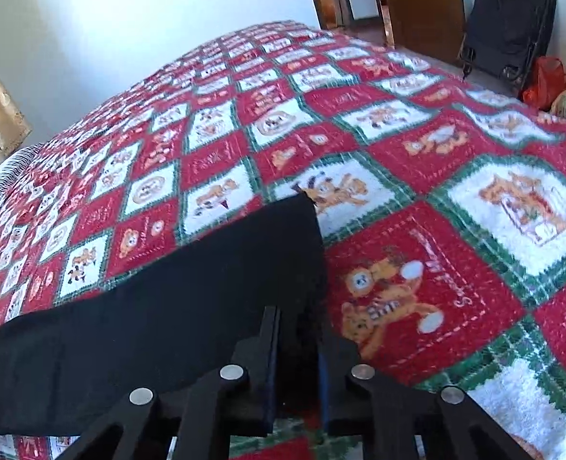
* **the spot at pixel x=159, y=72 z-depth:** 1130 mm
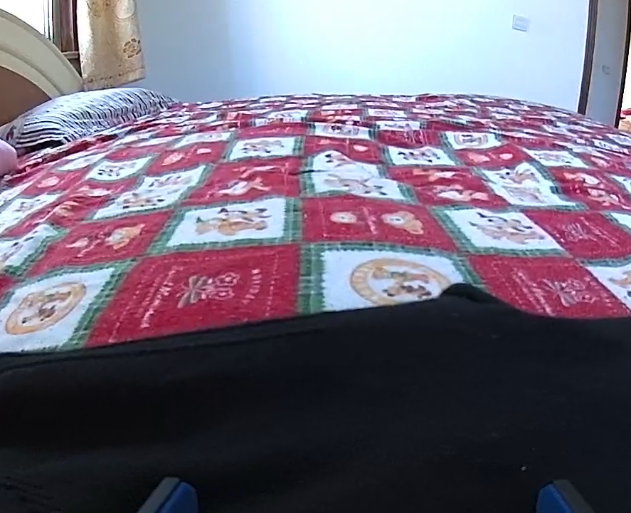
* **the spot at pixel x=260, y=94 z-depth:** 2195 mm
